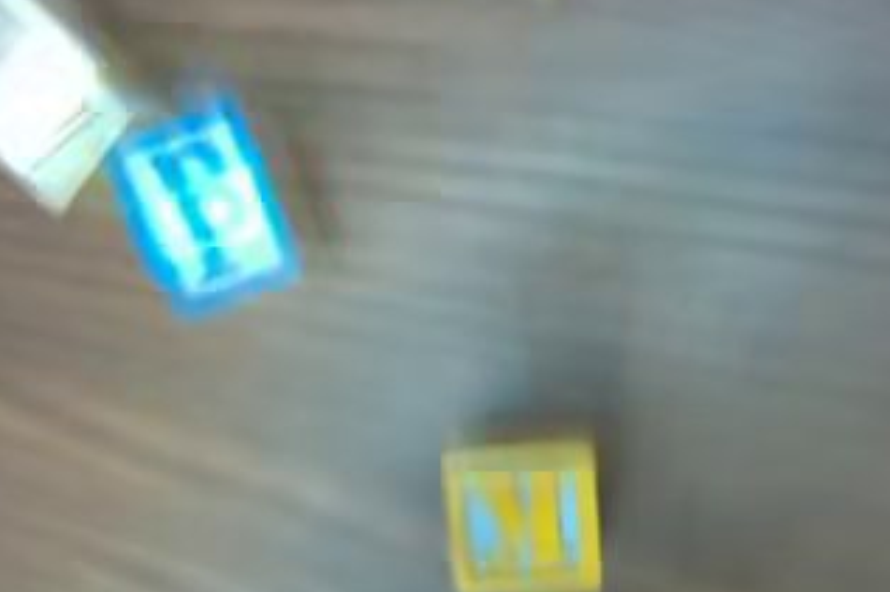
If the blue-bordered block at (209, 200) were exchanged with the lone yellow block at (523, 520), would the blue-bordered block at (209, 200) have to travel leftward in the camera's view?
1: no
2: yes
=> 1: no
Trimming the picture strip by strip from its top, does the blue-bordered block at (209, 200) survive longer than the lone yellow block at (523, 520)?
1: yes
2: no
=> 2: no
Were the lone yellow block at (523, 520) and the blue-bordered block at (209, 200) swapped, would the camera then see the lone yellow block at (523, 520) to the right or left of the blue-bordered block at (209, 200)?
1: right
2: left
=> 2: left
